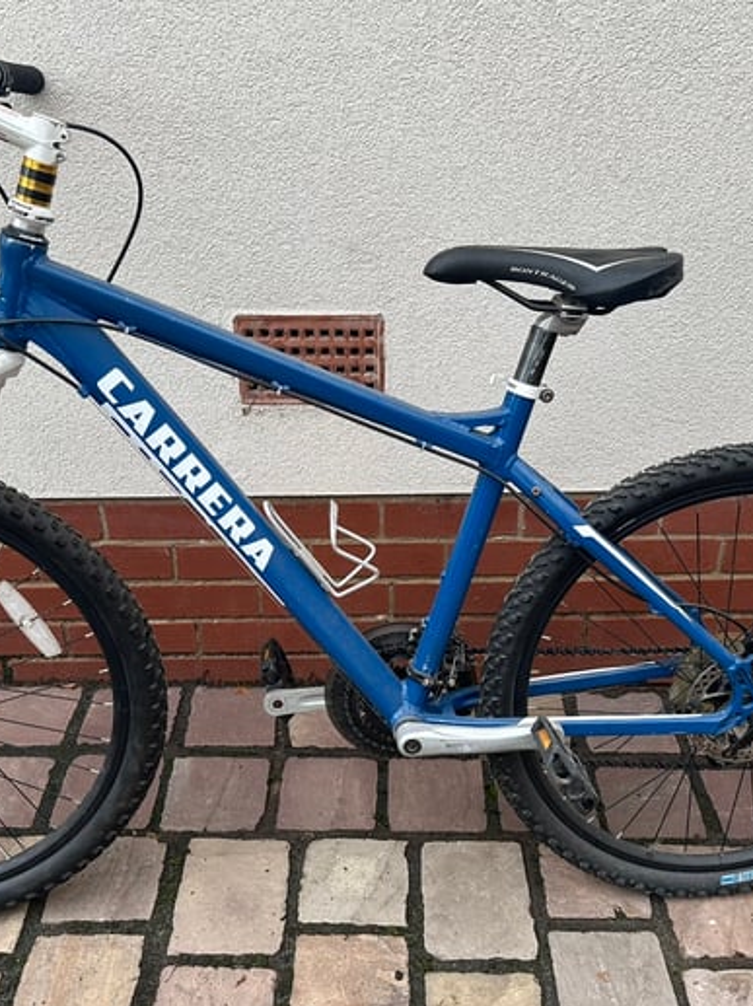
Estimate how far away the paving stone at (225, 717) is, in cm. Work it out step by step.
Endpoints: (188, 723), (275, 724)
Actual size: about 21.9 cm
Size in the image = sqrt((275 - 188)^2 + (724 - 723)^2) = 87 px
Focal length: about 1070 px
Distance = focal length * actual size / size in the image = 1070 * 21.9 / 87 = 269.3 cm
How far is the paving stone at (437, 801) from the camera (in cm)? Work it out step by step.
Endpoints: (388, 796), (485, 796)
Actual size: about 22.1 cm
Size in the image = 485 - 388 = 97 px
Distance = focal length * actual size / size in the image = 1070 * 22.1 / 97 = 243.8 cm
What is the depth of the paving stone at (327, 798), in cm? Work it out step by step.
Endpoints: (279, 796), (376, 795)
Actual size: about 22.3 cm
Size in the image = sqrt((376 - 279)^2 + (796 - 795)^2) = 97 px
Distance = focal length * actual size / size in the image = 1070 * 22.3 / 97 = 246.0 cm
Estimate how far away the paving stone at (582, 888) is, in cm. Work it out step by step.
Endpoints: (538, 860), (650, 916)
Actual size: about 26.0 cm
Size in the image = sqrt((650 - 538)^2 + (916 - 860)^2) = 125 px
Distance = focal length * actual size / size in the image = 1070 * 26.0 / 125 = 222.6 cm
